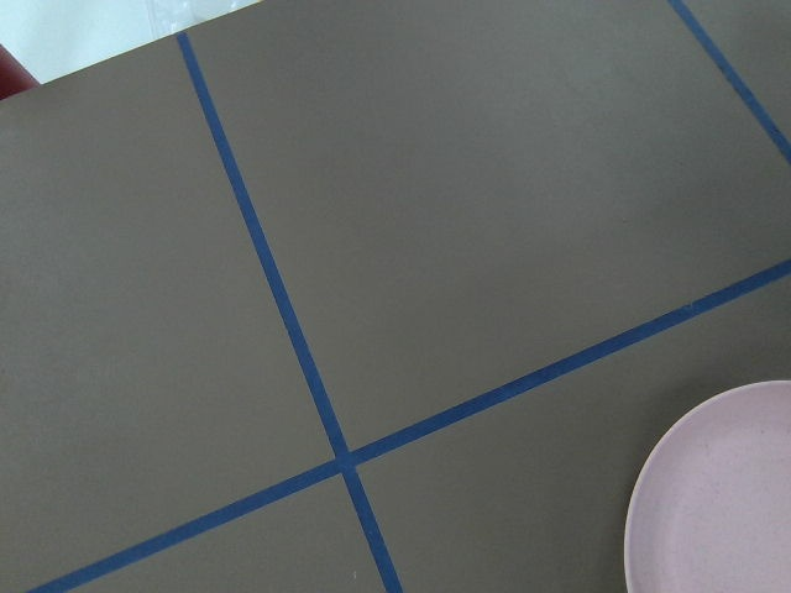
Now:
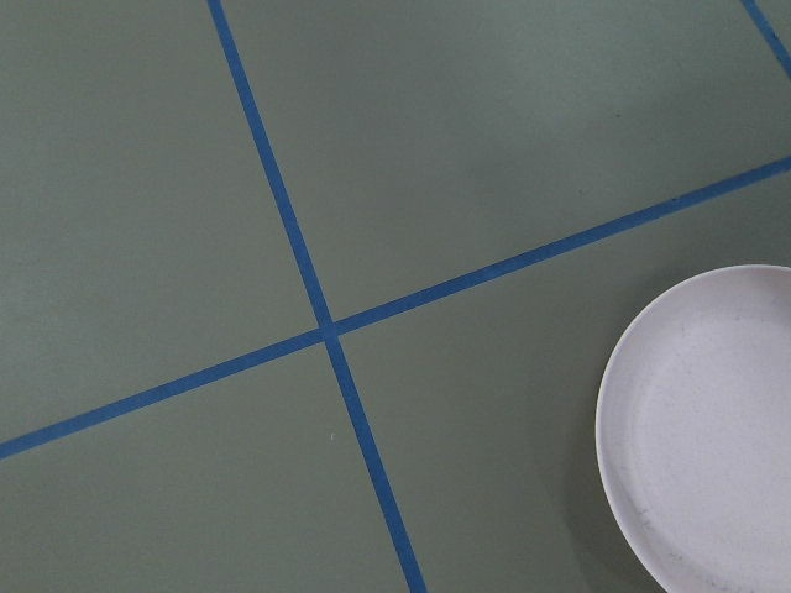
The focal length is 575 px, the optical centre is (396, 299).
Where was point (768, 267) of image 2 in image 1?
out of view
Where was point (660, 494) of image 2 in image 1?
out of view
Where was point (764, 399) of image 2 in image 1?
out of view
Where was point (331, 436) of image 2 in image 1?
[353, 577]
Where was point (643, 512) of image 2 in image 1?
out of view
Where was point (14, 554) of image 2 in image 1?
out of view
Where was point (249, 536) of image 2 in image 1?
out of view
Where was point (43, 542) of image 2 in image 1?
out of view
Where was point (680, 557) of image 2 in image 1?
out of view
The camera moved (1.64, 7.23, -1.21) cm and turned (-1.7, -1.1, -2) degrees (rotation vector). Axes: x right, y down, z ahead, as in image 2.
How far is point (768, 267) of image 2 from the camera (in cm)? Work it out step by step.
Same point in image 1: out of view, so can't triangulate
Depth by eye ~ 37.0 cm
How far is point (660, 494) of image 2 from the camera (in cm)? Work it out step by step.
Same point in image 1: out of view, so can't triangulate
Depth by eye ~ 35.4 cm
